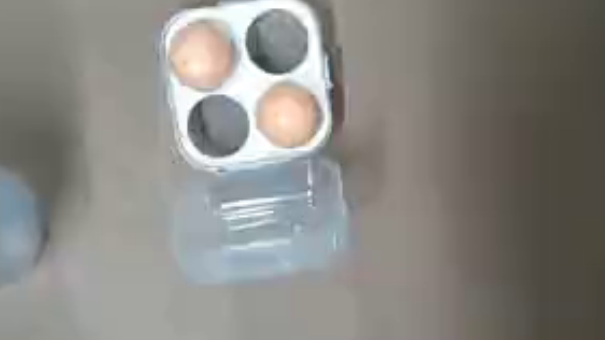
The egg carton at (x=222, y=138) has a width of 106 mm.
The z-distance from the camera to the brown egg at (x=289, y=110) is 516 mm.
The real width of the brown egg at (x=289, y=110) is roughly 40 mm.
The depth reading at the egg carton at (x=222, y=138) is 555 mm.
